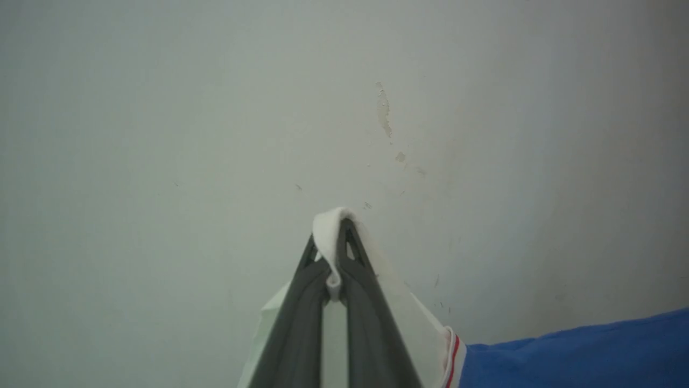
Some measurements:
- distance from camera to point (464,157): 0.468 meters
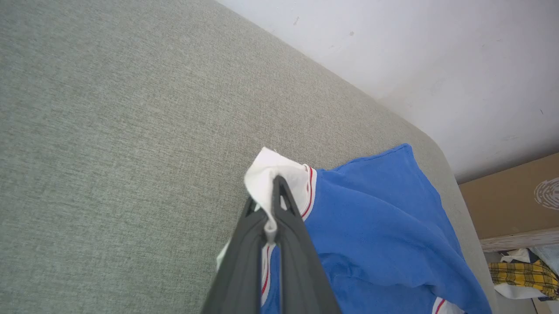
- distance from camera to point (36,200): 0.129 meters
